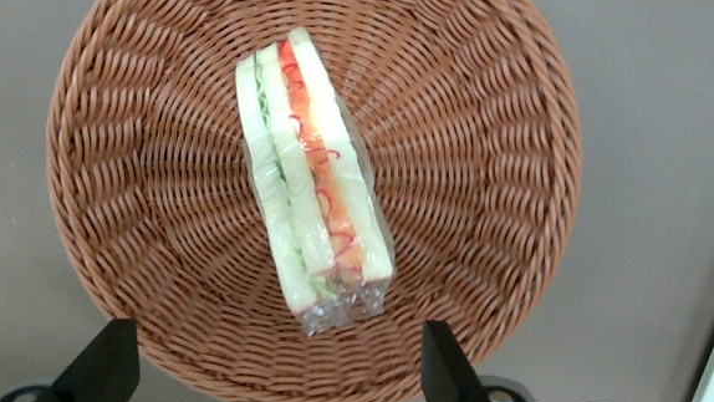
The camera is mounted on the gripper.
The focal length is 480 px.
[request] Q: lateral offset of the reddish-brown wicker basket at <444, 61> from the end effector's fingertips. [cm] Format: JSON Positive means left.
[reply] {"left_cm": -8.9}
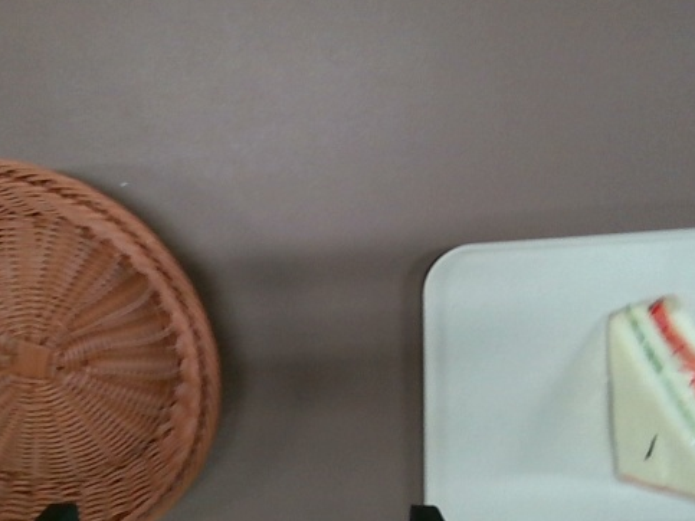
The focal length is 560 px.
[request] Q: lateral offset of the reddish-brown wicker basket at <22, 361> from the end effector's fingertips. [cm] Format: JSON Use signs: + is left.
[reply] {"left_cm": 19.4}
